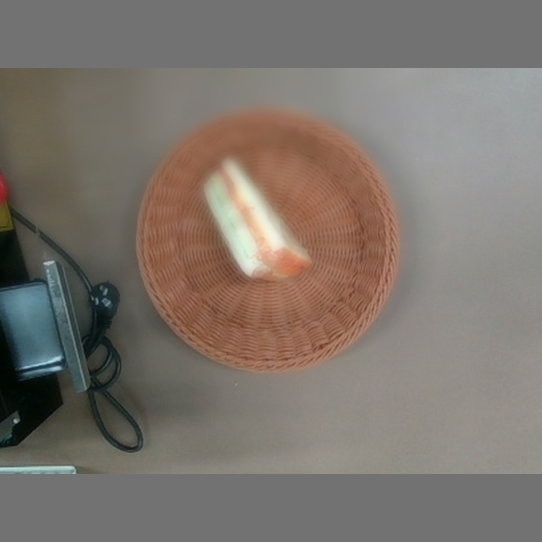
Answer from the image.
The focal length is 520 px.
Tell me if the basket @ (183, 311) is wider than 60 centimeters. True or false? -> False
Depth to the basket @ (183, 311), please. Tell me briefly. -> Roughly 60.3 centimeters.
